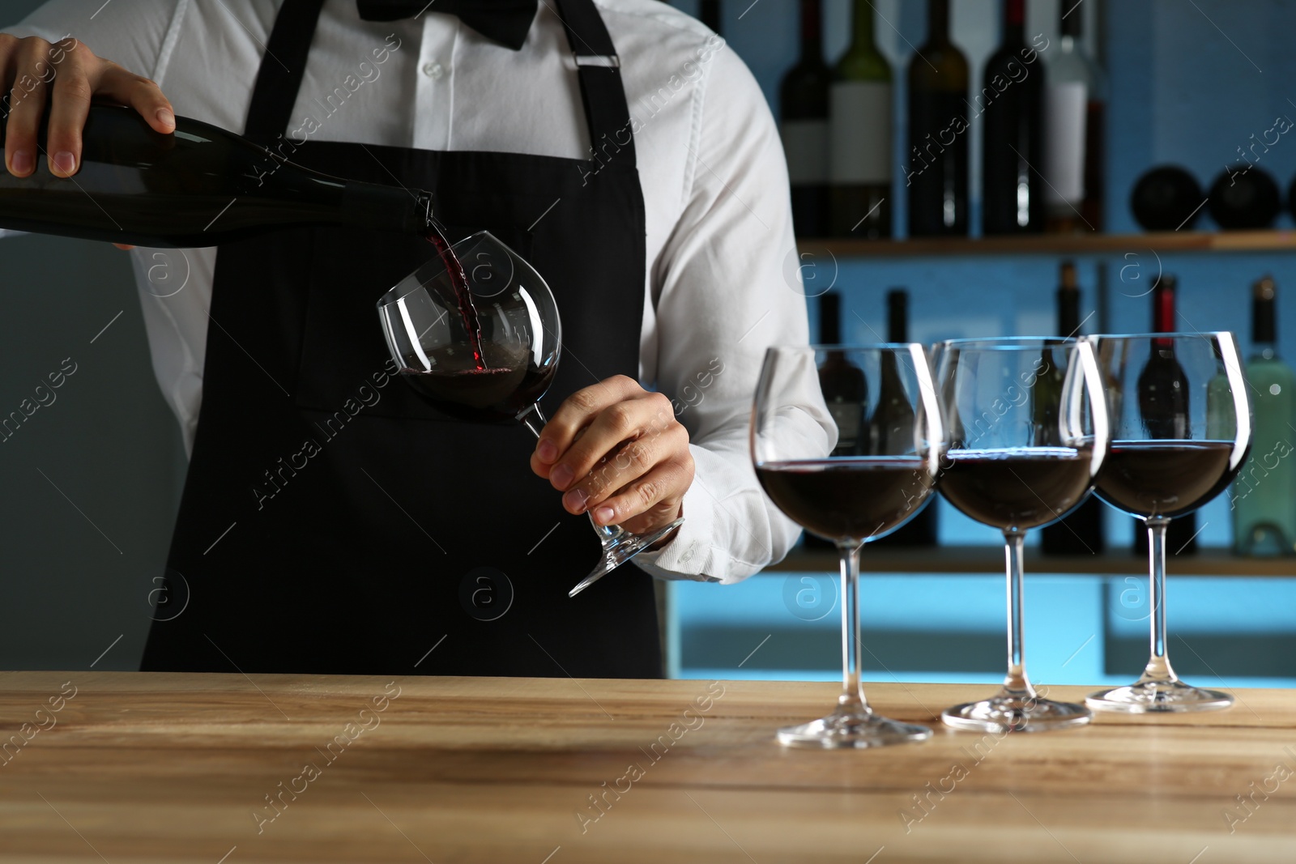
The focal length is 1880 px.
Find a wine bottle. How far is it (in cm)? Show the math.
Pixel: (1088, 512)
Edges: (1067, 263), (1075, 553)
Span in pixels = sqrt((1075 - 1067)^2 + (553 - 263)^2) = 290 px
Real span: about 31.2 cm
Distance from the camera = focal length * real span / span in pixels = 1880 * 31.2 / 290 = 202.3 cm
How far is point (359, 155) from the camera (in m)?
1.391
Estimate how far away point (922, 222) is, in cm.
201.5
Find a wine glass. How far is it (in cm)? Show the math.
Pixel: (849, 485)
Edges: (846, 349), (853, 745)
Span in pixels = sqrt((853 - 846)^2 + (745 - 349)^2) = 396 px
Real span: about 18.2 cm
Distance from the camera = focal length * real span / span in pixels = 1880 * 18.2 / 396 = 86.4 cm
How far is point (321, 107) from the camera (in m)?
1.439
